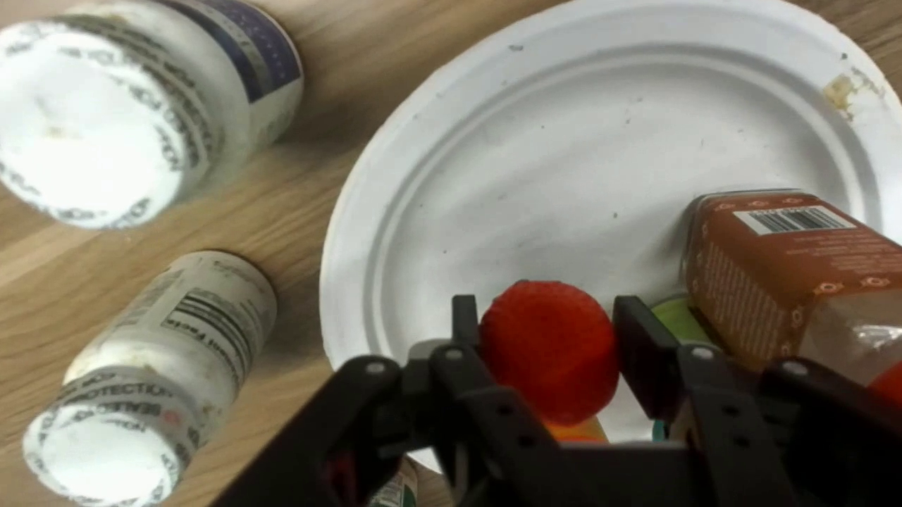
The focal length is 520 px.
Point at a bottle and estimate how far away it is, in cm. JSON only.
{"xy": [114, 439], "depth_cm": 13.2}
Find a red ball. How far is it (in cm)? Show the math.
Position in the image: (546, 329)
Endpoints: (495, 298), (613, 395)
Size in the image = √((613 - 495)² + (395 - 298)²) = 153 px
Real size ≈ 4.3 cm
Distance from the camera = focal length · real size / size in the image = 520 · 4.3 / 153 = 14.6 cm
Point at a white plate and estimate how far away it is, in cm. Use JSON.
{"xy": [631, 104], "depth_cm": 17.4}
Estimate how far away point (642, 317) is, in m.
0.147
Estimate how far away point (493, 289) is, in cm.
20.9
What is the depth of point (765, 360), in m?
0.152
